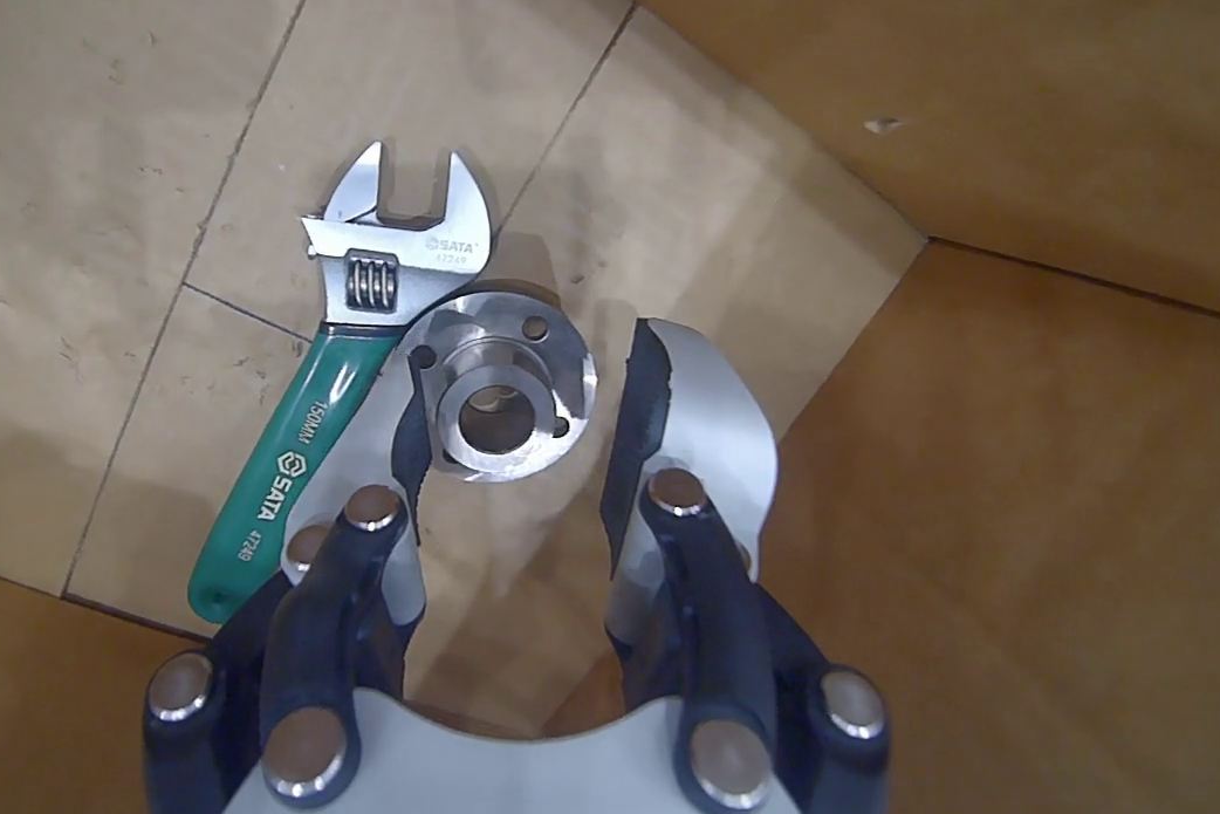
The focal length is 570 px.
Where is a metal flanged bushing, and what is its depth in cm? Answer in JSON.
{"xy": [507, 368], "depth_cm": 13.2}
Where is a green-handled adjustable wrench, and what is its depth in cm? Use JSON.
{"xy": [382, 274], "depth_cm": 13.2}
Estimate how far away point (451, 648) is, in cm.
19.4
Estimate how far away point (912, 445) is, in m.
0.14
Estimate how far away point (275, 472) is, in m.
0.15
